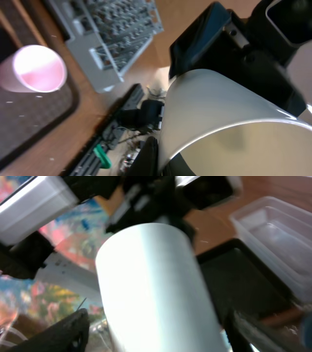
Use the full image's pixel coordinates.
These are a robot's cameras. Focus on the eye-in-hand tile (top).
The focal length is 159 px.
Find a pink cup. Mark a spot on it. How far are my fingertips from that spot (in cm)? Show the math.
Where the fingertips would meet: pixel (155, 144), depth ≈ 9.5 cm
Pink cup: pixel (36, 68), depth ≈ 28.4 cm
Forward = object depth - fingertip depth = 28.4 - 9.5 = 18.9 cm
Right of the fingertips ≈ -21.8 cm
Down from the fingertips ≈ -6.9 cm
Straight-line distance = √(forward² + right² + down²) = √(18.9² + (-21.8)² + (-6.9)²) = 29.7 cm
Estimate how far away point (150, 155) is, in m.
0.070
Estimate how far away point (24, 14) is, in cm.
31.1
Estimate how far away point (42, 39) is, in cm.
33.7
